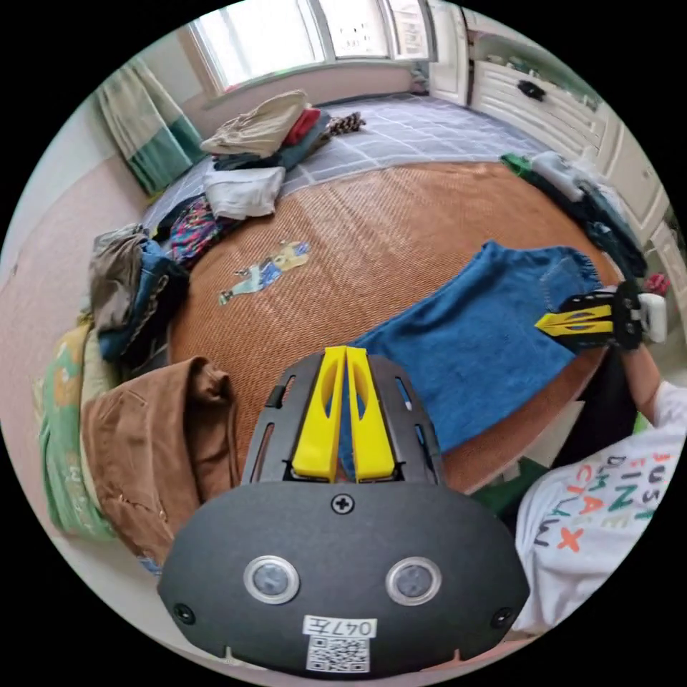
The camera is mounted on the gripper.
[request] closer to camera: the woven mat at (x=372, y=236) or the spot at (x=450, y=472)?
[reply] the spot at (x=450, y=472)
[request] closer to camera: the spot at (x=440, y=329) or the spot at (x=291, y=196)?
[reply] the spot at (x=440, y=329)
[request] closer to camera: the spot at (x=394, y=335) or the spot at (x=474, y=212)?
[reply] the spot at (x=394, y=335)
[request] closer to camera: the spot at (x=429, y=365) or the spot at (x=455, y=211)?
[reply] the spot at (x=429, y=365)
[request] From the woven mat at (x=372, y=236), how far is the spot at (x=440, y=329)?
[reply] 35.7 cm
